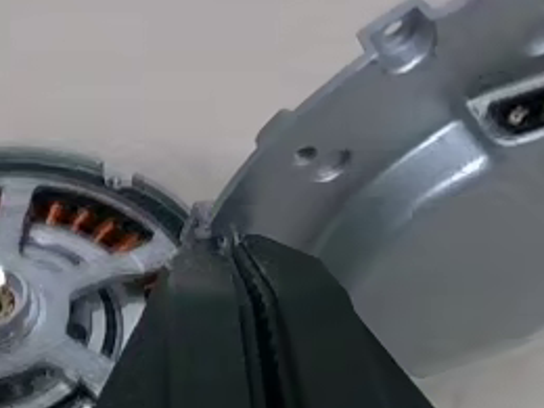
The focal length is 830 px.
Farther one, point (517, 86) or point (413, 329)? Point (413, 329)
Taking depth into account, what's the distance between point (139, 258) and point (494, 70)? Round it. About 8 cm
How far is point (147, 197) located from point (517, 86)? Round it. About 9 cm
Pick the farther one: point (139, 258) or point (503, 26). Point (139, 258)
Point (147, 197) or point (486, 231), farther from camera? Point (147, 197)
